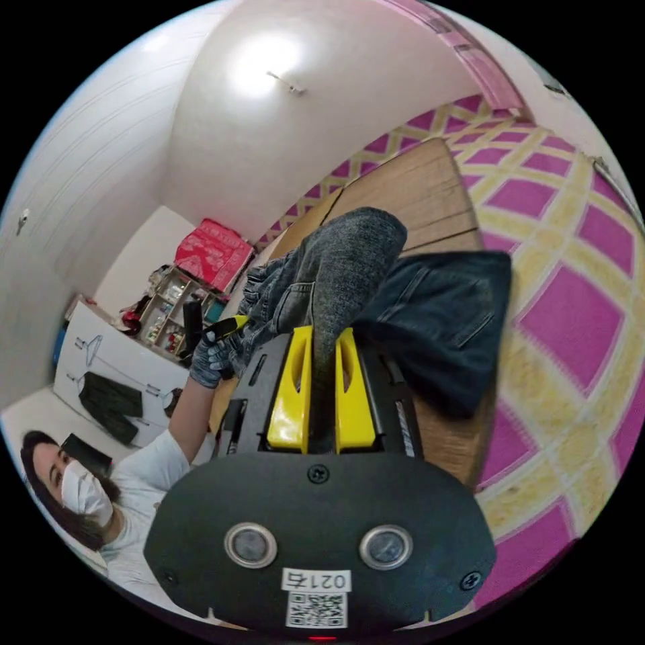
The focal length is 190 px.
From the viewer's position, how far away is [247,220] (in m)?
2.430

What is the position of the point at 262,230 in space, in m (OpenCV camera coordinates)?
(-0.930, -1.446, 2.551)

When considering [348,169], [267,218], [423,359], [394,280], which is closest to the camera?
[423,359]

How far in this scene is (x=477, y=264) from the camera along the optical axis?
0.238 m

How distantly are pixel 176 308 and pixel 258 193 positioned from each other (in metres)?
2.183

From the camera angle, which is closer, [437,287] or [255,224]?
[437,287]

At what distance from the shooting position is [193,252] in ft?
8.025

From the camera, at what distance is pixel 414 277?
319mm

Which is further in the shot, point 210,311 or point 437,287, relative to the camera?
point 210,311

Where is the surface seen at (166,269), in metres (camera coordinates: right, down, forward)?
(-2.547, -0.927, 2.349)

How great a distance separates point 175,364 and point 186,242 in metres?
1.897

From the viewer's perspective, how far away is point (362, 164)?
127.8 cm

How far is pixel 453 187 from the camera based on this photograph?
0.426 meters

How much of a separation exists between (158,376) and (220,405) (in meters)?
2.179

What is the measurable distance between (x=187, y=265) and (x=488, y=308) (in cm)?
337.2

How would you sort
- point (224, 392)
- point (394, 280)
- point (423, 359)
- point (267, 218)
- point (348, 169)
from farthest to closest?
point (267, 218) > point (348, 169) > point (224, 392) > point (394, 280) > point (423, 359)

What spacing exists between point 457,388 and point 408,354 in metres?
0.090

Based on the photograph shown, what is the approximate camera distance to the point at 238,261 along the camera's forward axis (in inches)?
109.55

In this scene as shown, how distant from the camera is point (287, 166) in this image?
150.4cm

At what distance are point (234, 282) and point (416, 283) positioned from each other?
3.047 metres

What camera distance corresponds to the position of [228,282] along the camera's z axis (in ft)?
8.938

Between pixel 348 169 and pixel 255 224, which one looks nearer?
pixel 348 169

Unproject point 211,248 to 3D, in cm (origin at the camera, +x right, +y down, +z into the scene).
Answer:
(-180.0, -126.5, 258.2)
